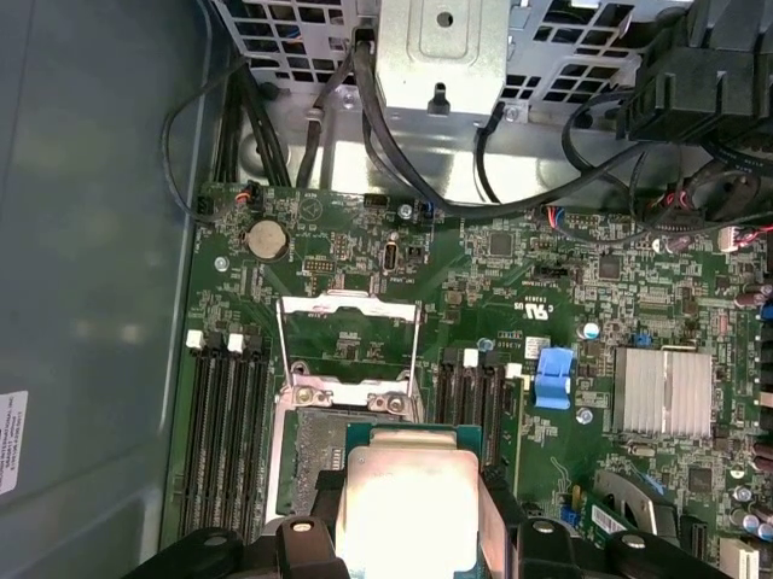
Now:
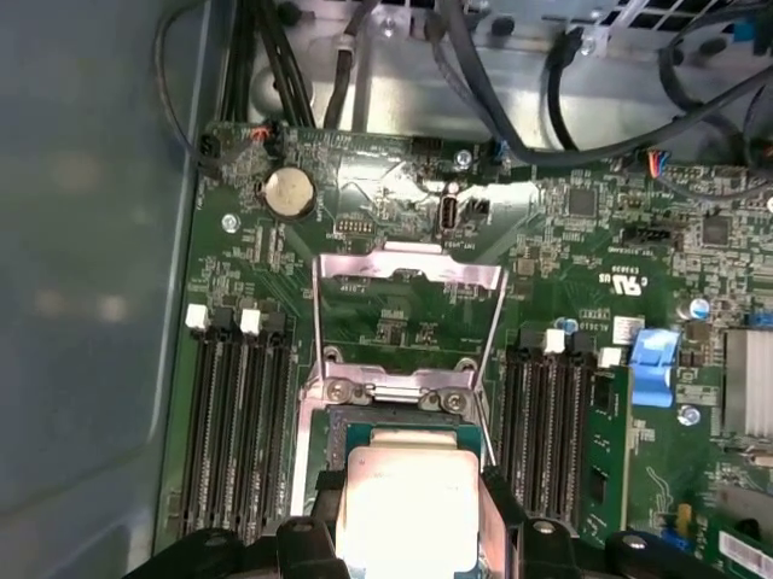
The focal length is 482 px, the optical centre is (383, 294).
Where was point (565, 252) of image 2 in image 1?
[487, 285]
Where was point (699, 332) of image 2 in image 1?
[594, 349]
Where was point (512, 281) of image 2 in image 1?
[444, 309]
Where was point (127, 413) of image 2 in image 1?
[142, 413]
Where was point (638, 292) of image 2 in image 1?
[545, 317]
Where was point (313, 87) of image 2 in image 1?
[289, 149]
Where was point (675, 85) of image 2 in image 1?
[572, 152]
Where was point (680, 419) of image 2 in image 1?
[578, 418]
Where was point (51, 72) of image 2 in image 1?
[92, 184]
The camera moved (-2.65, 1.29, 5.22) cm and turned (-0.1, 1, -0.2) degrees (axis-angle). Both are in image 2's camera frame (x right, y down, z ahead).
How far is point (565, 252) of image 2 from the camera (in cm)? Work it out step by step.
In image 1: (487, 285)
Lens distortion: small
Without the rotation = (487, 285) rotated by (0.1, -1, 0.2) degrees = (478, 285)
Shift in x = 478 - 565 = -87 px
Pixels from centre = 478 - 383 = 95 px
Depth = (focal length × move right - pixels from centre × move ahead) / shift = (482 × (-2.65) - 95 × 5.22) / (-87) = (-1277.3 - 495.9) / (-87) = -1773.2 / (-87) = 20.4 cm
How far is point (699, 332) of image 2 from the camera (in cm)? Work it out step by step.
In image 1: (594, 349)
Lens distortion: small
Without the rotation = (594, 349) rotated by (0.1, -1, 0.2) degrees = (584, 348)
Shift in x = 584 - 699 = -115 px
Pixels from centre = 584 - 383 = 201 px
Depth = (focal length × move right - pixels from centre × move ahead) / shift = (482 × (-2.65) - 201 × 5.22) / (-115) = (-1277.3 - 1049.22) / (-115) = -2326.52 / (-115) = 20.2 cm
